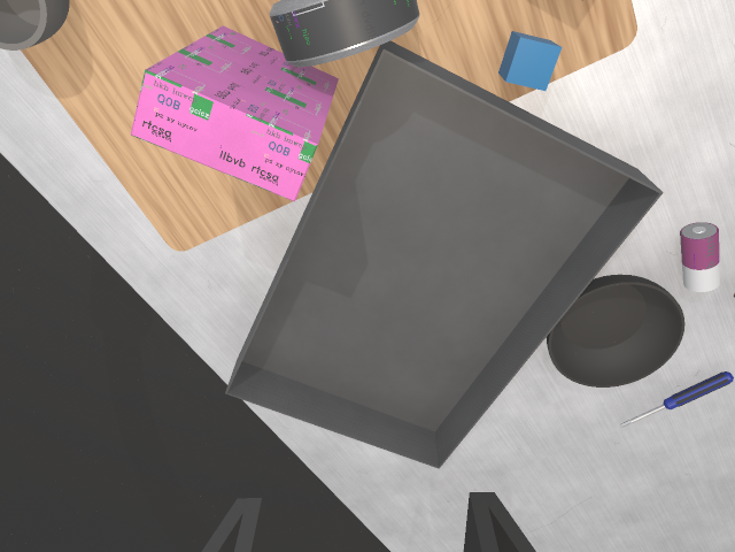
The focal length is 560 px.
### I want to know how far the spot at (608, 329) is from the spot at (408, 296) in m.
0.179

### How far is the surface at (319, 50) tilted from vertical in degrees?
69

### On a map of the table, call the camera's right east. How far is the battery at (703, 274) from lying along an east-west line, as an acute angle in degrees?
71

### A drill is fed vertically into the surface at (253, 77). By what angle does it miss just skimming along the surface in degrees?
0

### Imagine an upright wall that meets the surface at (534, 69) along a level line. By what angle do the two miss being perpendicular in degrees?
0

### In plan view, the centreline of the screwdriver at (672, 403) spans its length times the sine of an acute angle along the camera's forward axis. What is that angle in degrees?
38

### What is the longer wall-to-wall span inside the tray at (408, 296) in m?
0.310

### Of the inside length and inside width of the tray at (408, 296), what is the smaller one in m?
0.210

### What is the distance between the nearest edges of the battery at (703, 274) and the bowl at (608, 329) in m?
0.016

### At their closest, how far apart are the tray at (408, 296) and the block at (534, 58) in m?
0.014

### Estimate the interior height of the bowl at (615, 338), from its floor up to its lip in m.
0.030

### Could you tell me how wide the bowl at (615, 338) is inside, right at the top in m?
0.104

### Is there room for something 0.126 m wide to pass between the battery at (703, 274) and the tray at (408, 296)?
no

